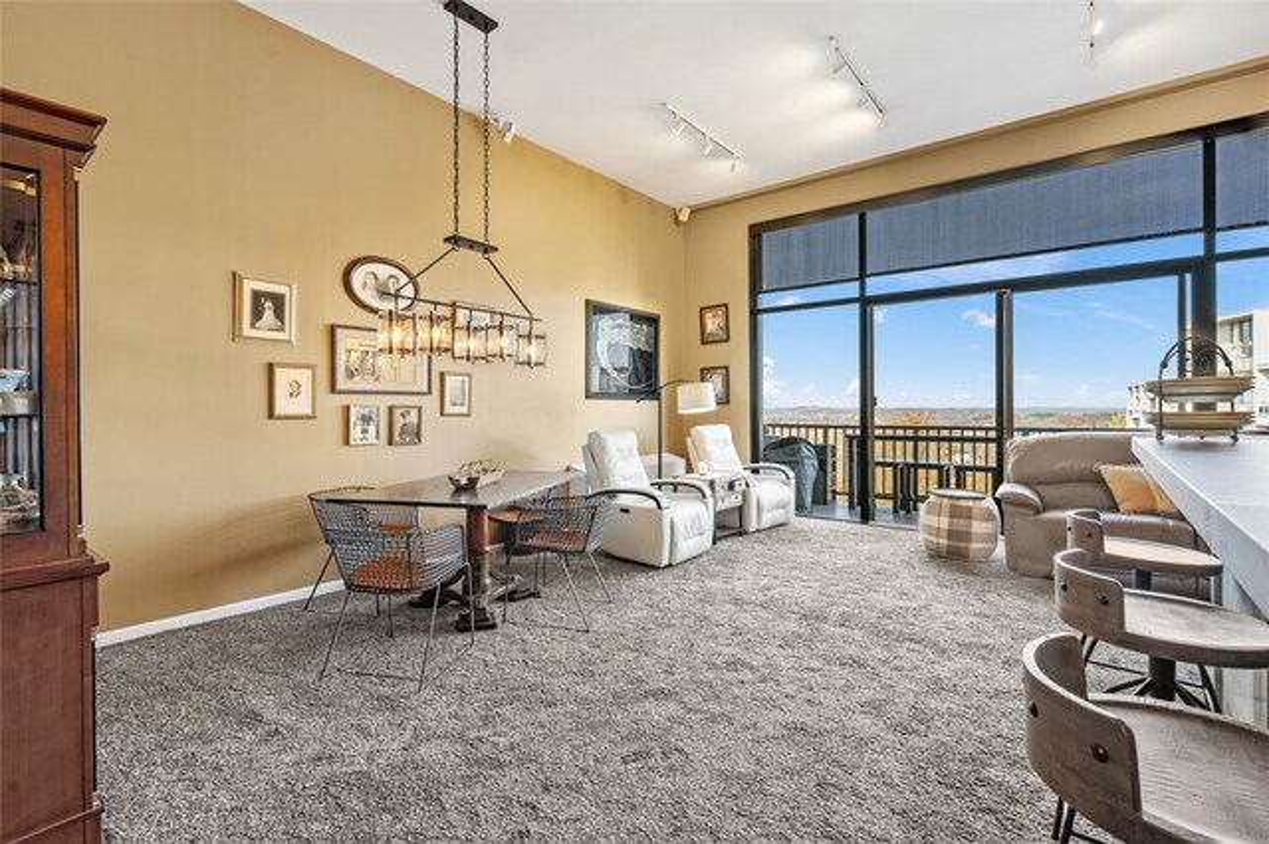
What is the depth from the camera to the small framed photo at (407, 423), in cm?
426.2
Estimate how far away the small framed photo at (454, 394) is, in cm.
460.9
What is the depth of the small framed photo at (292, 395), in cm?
366.0
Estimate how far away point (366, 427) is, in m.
4.029
